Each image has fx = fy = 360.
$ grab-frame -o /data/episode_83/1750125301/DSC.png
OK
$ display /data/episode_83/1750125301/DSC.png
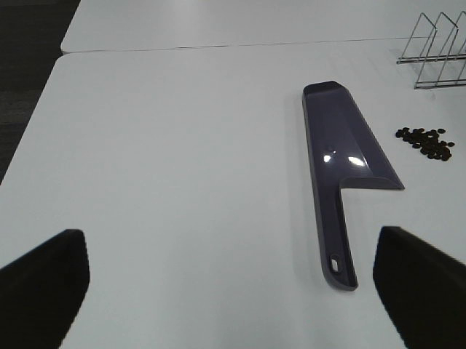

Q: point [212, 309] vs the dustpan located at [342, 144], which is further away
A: Probably the dustpan located at [342, 144].
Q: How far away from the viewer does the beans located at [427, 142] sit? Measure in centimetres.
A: Maybe 50.9 cm.
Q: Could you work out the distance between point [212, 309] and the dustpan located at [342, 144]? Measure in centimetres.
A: roughly 27.7 cm
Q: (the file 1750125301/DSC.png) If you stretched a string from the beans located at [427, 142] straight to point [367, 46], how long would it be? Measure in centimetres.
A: About 23.9 cm.
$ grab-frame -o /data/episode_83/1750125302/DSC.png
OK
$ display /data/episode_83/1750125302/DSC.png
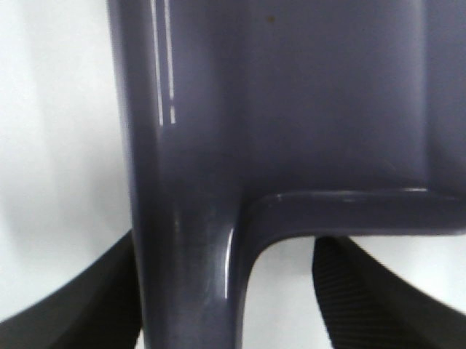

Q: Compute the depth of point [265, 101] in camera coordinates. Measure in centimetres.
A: Maybe 11.9 cm.
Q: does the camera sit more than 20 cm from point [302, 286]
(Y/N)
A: N.
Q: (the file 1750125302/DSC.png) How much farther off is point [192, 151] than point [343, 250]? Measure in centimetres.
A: It's 2.5 cm deeper.
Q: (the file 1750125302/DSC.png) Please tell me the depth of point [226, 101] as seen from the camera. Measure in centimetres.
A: It's 11.9 cm away.
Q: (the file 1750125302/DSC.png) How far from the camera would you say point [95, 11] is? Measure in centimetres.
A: 11.0 cm or so.
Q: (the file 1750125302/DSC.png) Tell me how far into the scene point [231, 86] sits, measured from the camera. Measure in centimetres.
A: I'd say 11.8 cm.
